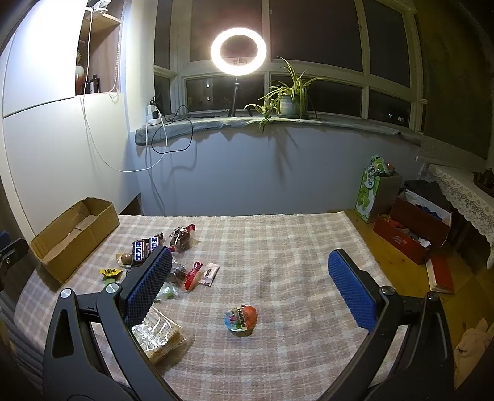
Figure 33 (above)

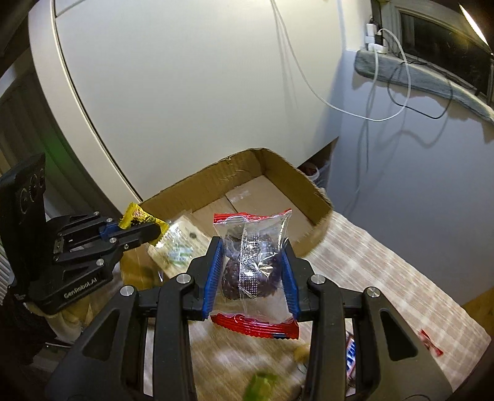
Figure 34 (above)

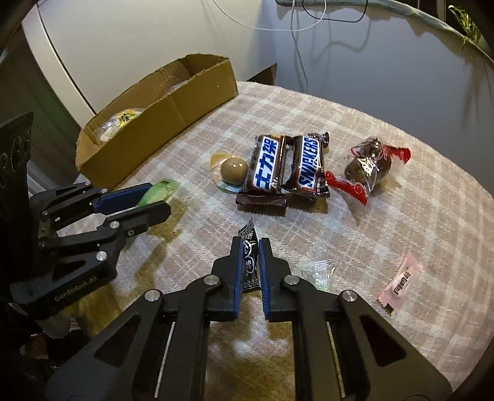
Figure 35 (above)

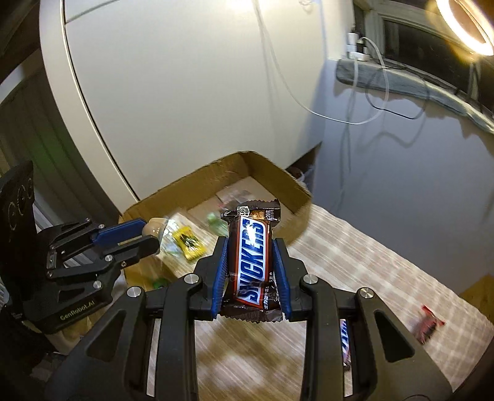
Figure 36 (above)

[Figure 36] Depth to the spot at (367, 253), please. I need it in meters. I'd say 0.222 m.
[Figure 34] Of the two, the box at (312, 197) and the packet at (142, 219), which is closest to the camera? Closer: the packet
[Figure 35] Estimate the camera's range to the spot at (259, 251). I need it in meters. The depth is 0.101 m.
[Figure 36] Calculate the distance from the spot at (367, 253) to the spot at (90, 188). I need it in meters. About 0.540 m, straight-line.
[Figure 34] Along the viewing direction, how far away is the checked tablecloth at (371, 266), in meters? It's about 0.195 m away.
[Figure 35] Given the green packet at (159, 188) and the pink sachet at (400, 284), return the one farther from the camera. The green packet lies farther out.
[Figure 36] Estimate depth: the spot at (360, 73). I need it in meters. 0.393 m, roughly.
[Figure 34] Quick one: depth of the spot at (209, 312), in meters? That's 0.069 m.
